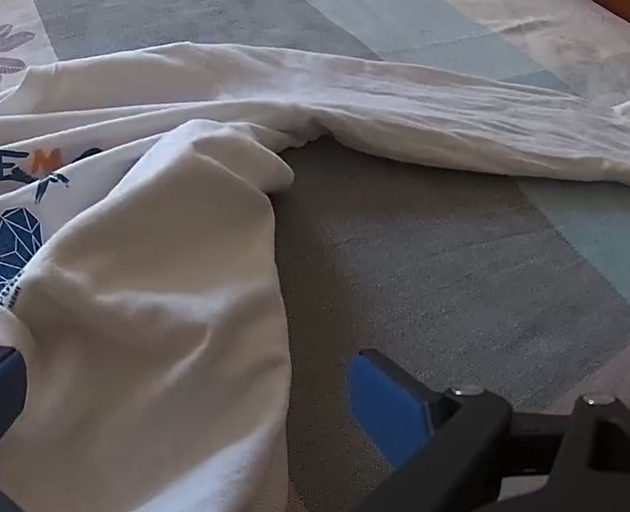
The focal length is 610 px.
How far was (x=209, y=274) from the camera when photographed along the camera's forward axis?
22.8 centimetres

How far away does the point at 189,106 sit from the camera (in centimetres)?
32.5

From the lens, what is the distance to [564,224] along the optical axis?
0.38 meters

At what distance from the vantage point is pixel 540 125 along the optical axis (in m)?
0.46

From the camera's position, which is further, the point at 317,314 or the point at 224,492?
the point at 317,314

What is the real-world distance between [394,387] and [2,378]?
3.32 inches

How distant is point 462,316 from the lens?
311 mm

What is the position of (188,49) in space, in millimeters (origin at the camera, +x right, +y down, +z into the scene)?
(-82, -138, 386)

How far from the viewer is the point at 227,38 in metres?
0.46

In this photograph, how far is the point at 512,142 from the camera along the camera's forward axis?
41.5cm

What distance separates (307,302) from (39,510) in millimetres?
161

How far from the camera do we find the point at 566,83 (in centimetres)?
52.7

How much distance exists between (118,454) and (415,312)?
0.17 metres

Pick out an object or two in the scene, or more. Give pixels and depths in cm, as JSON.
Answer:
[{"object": "white sweatshirt", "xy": [161, 251], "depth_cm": 22.2}]

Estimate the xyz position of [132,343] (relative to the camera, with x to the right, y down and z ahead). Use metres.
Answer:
(-0.062, 0.031, 0.201)

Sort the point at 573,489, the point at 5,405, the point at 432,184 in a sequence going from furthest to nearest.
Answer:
the point at 432,184
the point at 5,405
the point at 573,489

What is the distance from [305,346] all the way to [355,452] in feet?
0.18

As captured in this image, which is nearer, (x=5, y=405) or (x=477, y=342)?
(x=5, y=405)
